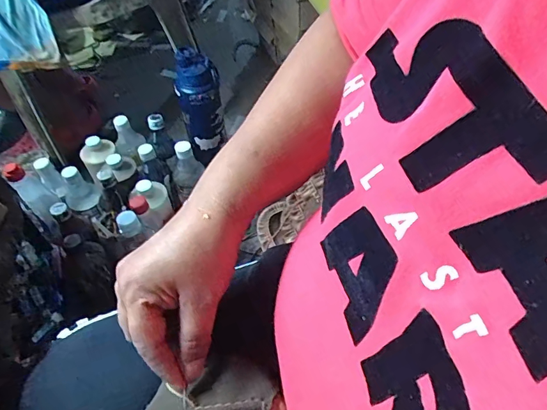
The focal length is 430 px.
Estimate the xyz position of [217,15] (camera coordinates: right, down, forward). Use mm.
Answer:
(-205, -696, 1574)

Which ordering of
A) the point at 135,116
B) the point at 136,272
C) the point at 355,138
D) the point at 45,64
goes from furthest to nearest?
the point at 135,116, the point at 45,64, the point at 136,272, the point at 355,138

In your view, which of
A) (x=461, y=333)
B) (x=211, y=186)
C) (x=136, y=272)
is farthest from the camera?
(x=211, y=186)

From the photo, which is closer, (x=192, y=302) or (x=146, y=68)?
(x=192, y=302)

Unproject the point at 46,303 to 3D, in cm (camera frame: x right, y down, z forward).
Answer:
(-40.0, 17.3, 75.6)

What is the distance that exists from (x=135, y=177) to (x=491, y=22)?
78.9cm

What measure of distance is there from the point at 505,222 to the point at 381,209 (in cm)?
4.7

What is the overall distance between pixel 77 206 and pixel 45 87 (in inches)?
11.91

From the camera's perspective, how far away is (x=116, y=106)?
47.58 inches

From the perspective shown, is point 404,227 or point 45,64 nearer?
point 404,227

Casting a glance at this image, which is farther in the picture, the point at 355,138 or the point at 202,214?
the point at 202,214

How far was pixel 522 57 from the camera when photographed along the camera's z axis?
15.2cm

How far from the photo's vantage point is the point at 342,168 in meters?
0.208

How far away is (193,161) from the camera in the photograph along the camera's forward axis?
0.876 m

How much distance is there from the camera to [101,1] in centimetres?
79.7

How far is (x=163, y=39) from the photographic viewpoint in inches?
59.50

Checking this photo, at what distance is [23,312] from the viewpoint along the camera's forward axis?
0.729 metres

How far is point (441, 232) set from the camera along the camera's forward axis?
161mm

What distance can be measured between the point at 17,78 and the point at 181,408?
824 millimetres

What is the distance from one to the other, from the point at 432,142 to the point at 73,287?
780 millimetres

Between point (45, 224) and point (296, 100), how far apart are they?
703 mm

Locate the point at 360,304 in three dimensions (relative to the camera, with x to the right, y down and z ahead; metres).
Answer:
(0.040, 0.046, 0.197)

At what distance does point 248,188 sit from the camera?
300mm
